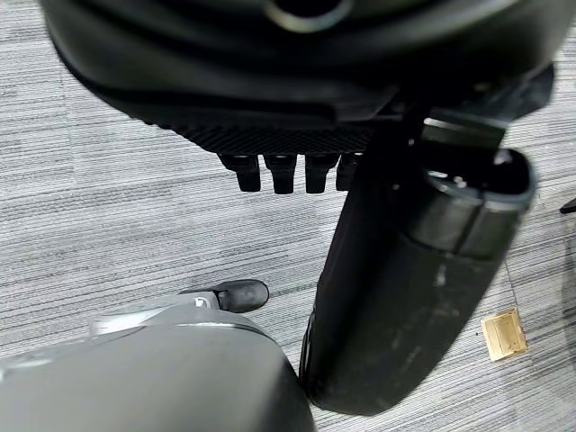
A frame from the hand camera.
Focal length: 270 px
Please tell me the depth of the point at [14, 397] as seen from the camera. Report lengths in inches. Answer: Roughly 2.5 in.
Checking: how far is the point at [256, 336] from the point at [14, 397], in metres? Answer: Roughly 0.073 m.
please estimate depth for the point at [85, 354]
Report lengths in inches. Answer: Roughly 3.6 in.
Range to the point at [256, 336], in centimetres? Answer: Roughly 11.6 cm.
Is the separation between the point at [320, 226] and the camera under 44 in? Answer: Yes.
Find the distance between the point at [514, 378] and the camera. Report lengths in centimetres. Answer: Roughly 66.6 cm.
